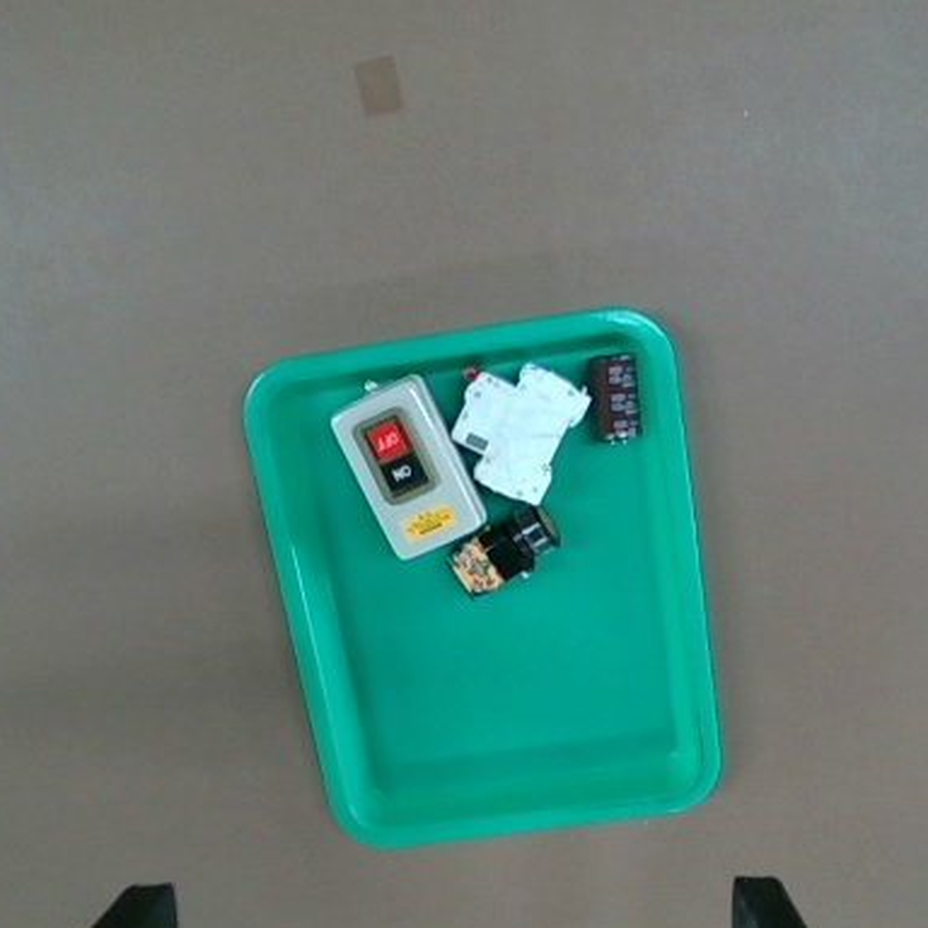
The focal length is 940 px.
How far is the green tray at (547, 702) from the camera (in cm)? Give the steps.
Physical span ≈ 32.6 cm
Edges: (451, 334), (526, 826)
Apparent span = √((526 − 451)² + (826 − 334)²) = 498 px
Distance from the camera = focal length × physical span / apparent span = 940 × 32.6 / 498 = 61.5 cm
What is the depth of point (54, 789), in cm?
66.4
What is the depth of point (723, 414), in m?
0.586
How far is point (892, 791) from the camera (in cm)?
65.0
